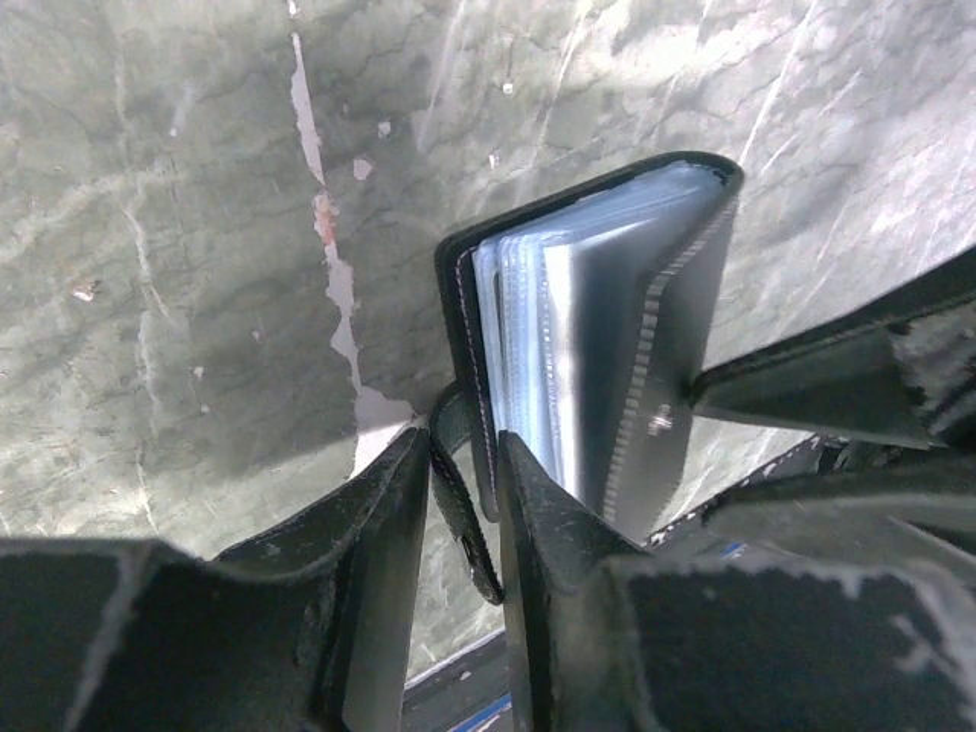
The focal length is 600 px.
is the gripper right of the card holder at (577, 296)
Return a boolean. false
